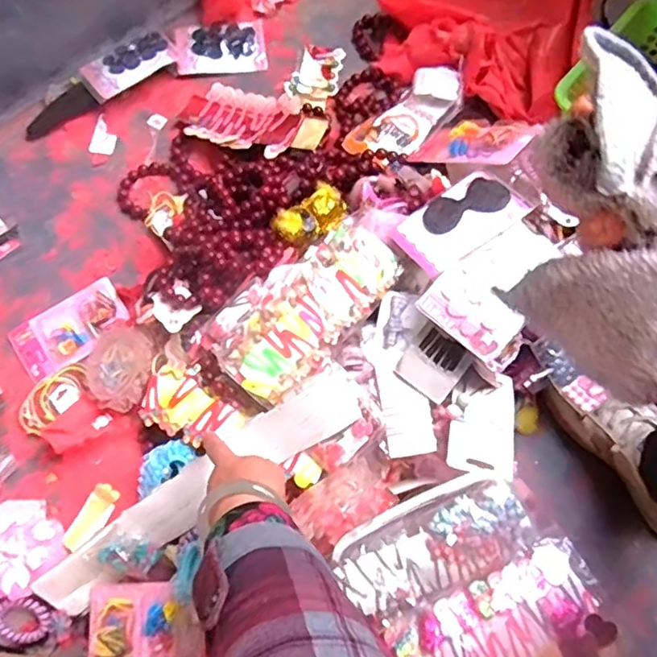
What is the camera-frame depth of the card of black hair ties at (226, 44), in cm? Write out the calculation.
Opposite edges: (176, 53), (265, 45)
Physical span across the line of sight ≈ 12.7 cm
Apparent span = sqrt((265 - 176)^2 + (53 - 45)^2) = 89 px
Focal length ≈ 600 px
Depth = focal length * physical span / apparent span = 600 * 12.7 / 89 = 85.6 cm
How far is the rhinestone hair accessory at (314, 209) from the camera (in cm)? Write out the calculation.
Opposite edges: (279, 236), (341, 193)
Physical span across the line of sight ≈ 8.7 cm
Apparent span = sqrt((341 - 279)^2 + (236 - 193)^2) = 75 px
Depth = focal length * physical span / apparent span = 600 * 8.7 / 75 = 69.6 cm
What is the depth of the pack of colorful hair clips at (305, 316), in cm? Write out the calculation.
Opposite edges: (373, 233), (238, 384)
Physical span across the line of sight ≈ 22.3 cm
Apparent span = sqrt((373 - 238)^2 + (384 - 233)^2) = 203 px
Depth = focal length * physical span / apparent span = 600 * 22.3 / 203 = 65.9 cm
